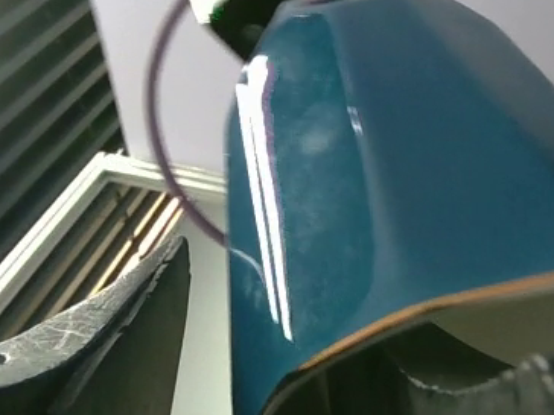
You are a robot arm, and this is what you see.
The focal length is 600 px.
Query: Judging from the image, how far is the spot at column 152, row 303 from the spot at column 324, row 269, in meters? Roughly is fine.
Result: ~0.04 m.
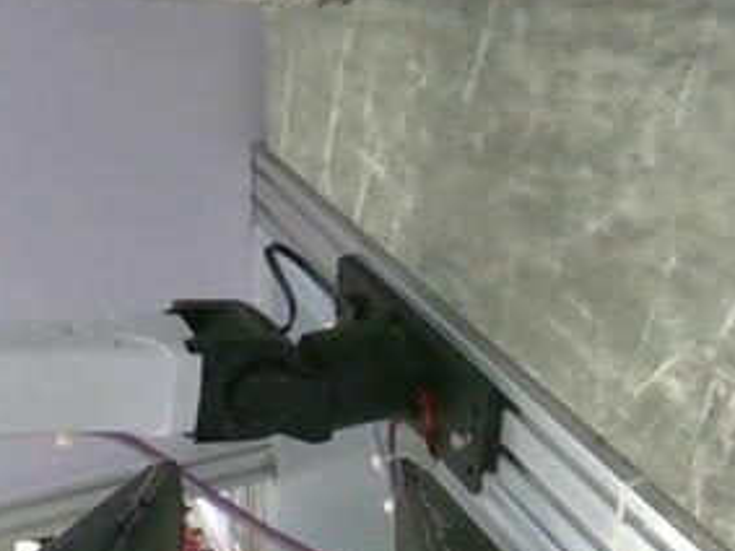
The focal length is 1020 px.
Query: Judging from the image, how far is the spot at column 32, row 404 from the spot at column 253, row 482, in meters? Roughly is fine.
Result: ~0.47 m.
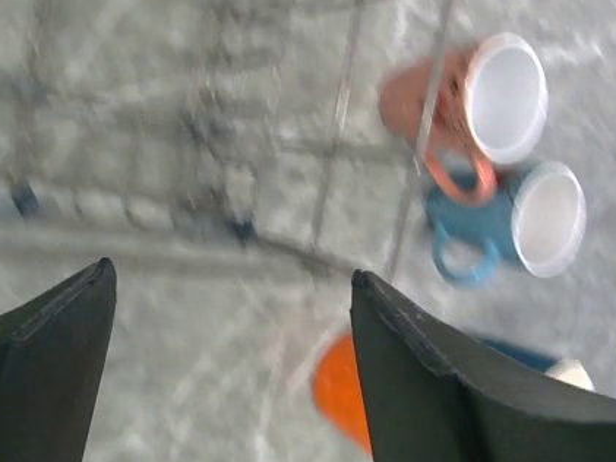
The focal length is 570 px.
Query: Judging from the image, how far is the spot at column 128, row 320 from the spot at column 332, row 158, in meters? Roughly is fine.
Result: ~0.20 m.
